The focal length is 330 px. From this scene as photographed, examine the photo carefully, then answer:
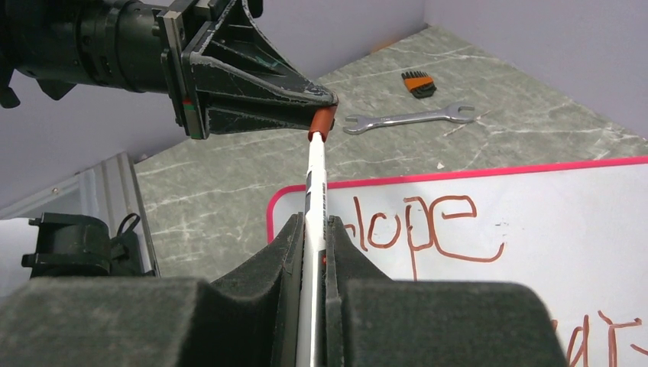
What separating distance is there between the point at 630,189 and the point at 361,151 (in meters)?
0.349

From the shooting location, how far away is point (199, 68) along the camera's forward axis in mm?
184

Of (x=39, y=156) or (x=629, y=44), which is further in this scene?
(x=39, y=156)

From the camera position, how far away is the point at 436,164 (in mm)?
513

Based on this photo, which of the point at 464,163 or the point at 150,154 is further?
the point at 150,154

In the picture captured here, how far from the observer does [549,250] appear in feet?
0.874

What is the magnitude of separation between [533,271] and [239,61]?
0.273m

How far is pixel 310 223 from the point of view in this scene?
134mm

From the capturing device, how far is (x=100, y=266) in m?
0.351

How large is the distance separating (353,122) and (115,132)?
0.431 meters

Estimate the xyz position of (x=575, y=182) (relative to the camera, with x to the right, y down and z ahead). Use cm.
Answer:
(20.0, 0.0, 26.7)

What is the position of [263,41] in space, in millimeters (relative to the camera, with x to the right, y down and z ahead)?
(-45, -94, 223)

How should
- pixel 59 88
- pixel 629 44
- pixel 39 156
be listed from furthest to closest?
pixel 39 156
pixel 629 44
pixel 59 88

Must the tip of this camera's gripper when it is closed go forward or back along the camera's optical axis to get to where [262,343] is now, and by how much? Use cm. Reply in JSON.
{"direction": "back", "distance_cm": 9.1}

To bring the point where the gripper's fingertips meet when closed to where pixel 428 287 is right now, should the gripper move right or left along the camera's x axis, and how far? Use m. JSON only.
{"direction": "right", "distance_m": 0.016}

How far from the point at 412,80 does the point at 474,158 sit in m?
0.209

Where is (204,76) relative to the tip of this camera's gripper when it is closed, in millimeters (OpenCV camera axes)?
(-65, -78, 37)

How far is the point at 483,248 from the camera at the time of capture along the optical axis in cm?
27.3

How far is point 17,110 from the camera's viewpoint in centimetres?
50.0

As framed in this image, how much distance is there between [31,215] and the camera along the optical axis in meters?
0.559

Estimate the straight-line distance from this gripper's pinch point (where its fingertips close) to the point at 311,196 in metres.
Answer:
0.012

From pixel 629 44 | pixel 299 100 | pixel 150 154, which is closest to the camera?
pixel 299 100

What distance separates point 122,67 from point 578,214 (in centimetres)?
35.2

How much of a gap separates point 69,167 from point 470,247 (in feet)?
2.215

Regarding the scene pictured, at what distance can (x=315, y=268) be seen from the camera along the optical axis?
0.111 metres

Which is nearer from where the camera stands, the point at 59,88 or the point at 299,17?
the point at 59,88

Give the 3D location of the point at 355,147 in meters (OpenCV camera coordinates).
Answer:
(0.043, -0.057, 0.557)
